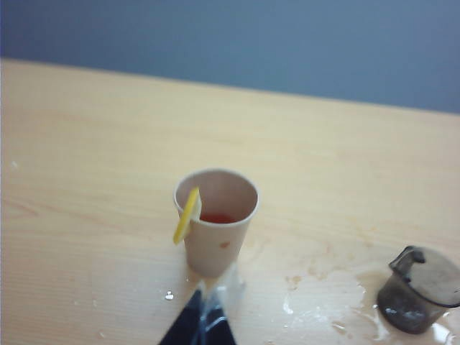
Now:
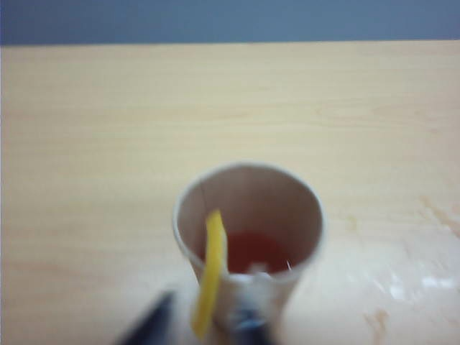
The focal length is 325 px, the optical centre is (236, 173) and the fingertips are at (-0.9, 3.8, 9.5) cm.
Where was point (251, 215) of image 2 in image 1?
[223, 202]
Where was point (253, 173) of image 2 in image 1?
[226, 176]
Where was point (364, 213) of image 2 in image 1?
[306, 219]
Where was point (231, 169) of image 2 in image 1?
[213, 171]
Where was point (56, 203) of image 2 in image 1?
[99, 180]
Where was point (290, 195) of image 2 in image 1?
[244, 190]
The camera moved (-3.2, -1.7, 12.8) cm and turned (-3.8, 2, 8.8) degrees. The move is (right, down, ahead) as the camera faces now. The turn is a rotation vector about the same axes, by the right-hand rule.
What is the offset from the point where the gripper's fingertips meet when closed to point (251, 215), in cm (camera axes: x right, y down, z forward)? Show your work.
In image 1: (223, 202)
Lens distortion: small
Without the rotation = (223, 202) rotated by (3.8, -2, -8.8) degrees = (215, 183)
Disparity in x = 215 - 251 = -36 px
Pixels from centre = 215 - 236 = -21 px
Depth = (focal length * move right - pixels from centre * move ahead) / disparity = (325 * (-3.2) - (-21) * 12.8) / (-36) = (-1040 - (-268.8)) / (-36) = -771.2 / (-36) = 21.4 cm
Right of the camera = (x - centre x) * depth / focal length = (251 - 236) * 21.4 / 325 = 1.0 cm
Down from the camera = (y - centre y) * depth / focal length = (215 - 173) * 21.4 / 325 = 2.8 cm
Offset = (right, down, depth) - fingertips = (1.0, 2.8, 21.4) - (-0.9, 3.8, 9.5) = (1.9, -1.0, 11.9) cm
Between the fingers? no
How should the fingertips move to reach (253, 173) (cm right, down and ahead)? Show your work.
In image 1: (226, 176)
Lens distortion: small
Without the rotation = (226, 176) rotated by (3.8, -2, -8.8) degrees = (214, 157)
Disparity in x = 214 - 253 = -39 px
Pixels from centre = 214 - 236 = -22 px
Depth = (focal length * move right - pixels from centre * move ahead) / disparity = (325 * (-3.2) - (-22) * 12.8) / (-39) = (-1040 - (-281.6)) / (-39) = -758.4 / (-39) = 19.4 cm
Right of the camera = (x - centre x) * depth / focal length = (253 - 236) * 19.4 / 325 = 1.0 cm
Down from the camera = (y - centre y) * depth / focal length = (173 - 173) * 19.4 / 325 = 0.0 cm
Offset = (right, down, depth) - fingertips = (1.0, 0.0, 19.4) - (-0.9, 3.8, 9.5) = (1.9, -3.8, 9.9) cm
Between the fingers? no
